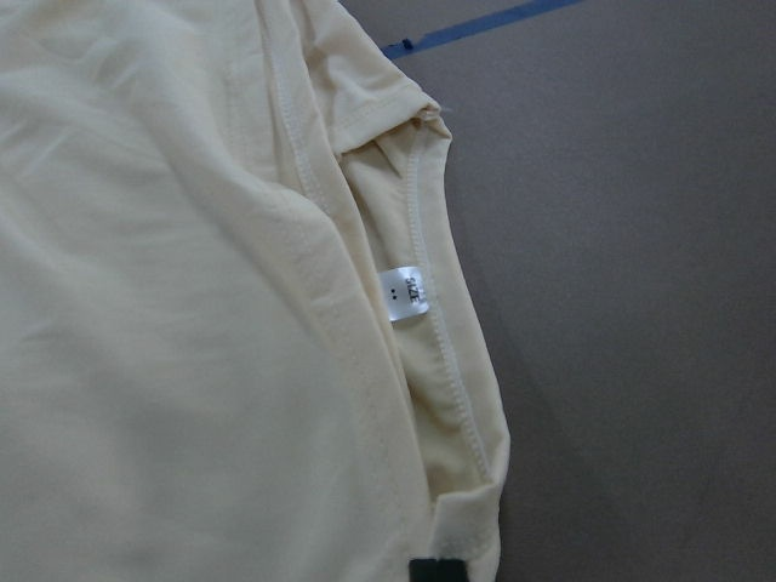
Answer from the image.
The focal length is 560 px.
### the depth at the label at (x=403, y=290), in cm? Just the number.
21.1

